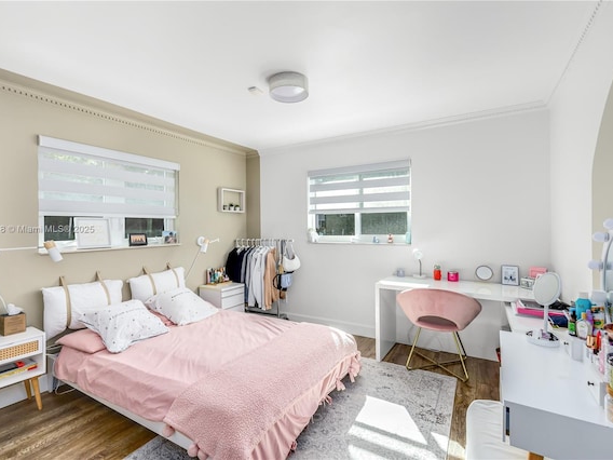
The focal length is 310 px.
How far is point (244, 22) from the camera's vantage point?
1.83m

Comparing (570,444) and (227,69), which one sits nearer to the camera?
(570,444)

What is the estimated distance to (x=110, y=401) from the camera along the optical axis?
6.96ft

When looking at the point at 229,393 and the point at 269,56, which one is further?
the point at 269,56

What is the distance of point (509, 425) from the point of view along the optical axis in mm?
1100

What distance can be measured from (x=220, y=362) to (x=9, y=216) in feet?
6.96

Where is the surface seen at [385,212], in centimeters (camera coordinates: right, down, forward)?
(99, -22, 393)

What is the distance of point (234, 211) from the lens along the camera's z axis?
185 inches

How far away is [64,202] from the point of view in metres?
2.82

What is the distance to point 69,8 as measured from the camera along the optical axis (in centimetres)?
168

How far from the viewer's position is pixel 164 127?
12.1 feet

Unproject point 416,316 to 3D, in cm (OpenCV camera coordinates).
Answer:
(103, 82, 298)

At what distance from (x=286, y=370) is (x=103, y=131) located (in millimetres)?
2911

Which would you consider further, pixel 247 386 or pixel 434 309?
pixel 434 309

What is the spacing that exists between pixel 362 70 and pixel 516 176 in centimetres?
200

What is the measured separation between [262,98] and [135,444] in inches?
113

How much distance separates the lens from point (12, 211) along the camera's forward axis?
99.8 inches

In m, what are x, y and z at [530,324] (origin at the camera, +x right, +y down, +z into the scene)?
(1.52, 0.64, 2.16)

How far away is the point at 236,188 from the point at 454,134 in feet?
9.99

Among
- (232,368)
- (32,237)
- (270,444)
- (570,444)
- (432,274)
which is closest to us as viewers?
(570,444)

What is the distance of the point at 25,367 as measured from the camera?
2.37m

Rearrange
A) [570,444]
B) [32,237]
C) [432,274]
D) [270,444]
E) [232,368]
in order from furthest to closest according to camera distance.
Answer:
[432,274] → [32,237] → [232,368] → [270,444] → [570,444]

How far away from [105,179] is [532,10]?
3642 millimetres
